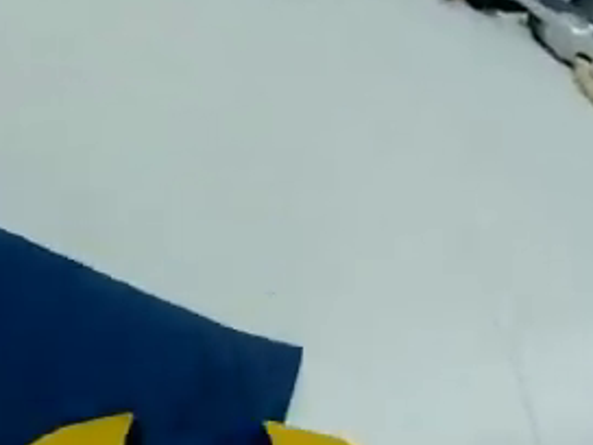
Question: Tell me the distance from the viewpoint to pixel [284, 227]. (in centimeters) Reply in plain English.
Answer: The estimated depth of pixel [284, 227] from the camera is 22.9 cm.

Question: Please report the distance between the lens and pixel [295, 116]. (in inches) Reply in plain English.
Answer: Pixel [295, 116] sits 11.7 in from the camera.

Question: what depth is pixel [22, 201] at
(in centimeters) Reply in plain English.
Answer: Measured from the camera, pixel [22, 201] is 18.2 cm away.

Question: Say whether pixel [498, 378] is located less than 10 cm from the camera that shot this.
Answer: No.

